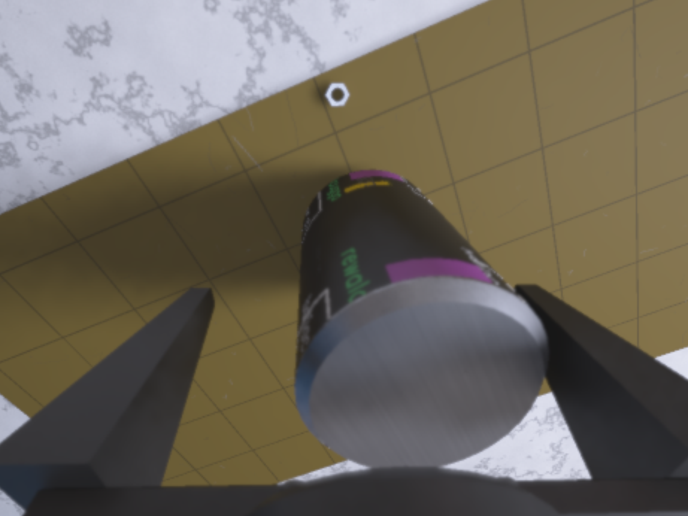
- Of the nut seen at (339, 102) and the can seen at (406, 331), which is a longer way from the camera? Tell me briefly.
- The more distant is the nut.
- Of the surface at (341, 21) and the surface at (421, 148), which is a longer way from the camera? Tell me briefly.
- The more distant is the surface at (421, 148).
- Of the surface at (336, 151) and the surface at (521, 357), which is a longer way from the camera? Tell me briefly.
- The more distant is the surface at (336, 151).
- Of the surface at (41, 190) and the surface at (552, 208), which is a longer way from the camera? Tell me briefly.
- The more distant is the surface at (552, 208).
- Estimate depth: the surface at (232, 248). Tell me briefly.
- Roughly 0.191 m from the viewpoint.
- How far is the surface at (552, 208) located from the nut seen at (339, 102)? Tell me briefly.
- Estimated: 0.141 m.
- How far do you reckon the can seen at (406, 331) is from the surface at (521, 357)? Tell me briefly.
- 0.034 m
